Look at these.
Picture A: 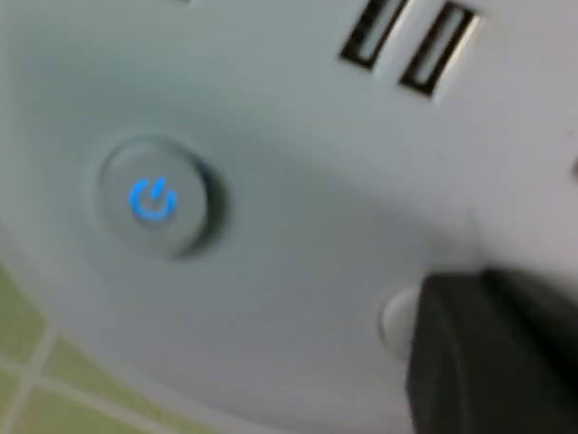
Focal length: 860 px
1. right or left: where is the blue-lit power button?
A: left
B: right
A
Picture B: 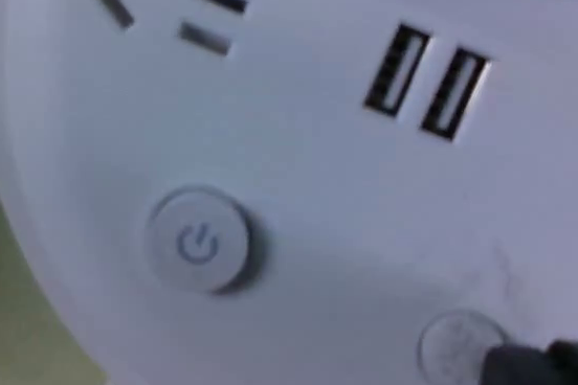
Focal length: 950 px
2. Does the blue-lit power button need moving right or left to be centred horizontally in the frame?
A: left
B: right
B
